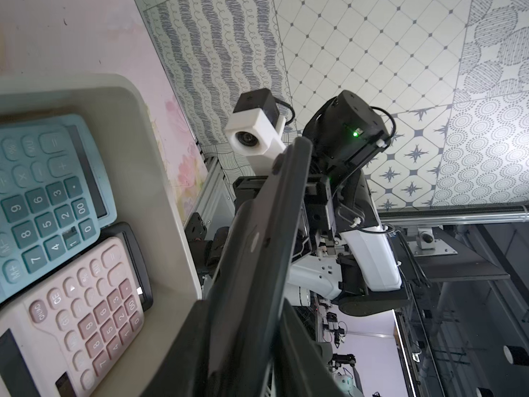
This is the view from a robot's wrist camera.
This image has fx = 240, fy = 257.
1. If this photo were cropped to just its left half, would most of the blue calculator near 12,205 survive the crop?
yes
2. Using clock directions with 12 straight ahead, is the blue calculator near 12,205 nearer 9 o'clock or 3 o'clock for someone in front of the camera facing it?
3 o'clock
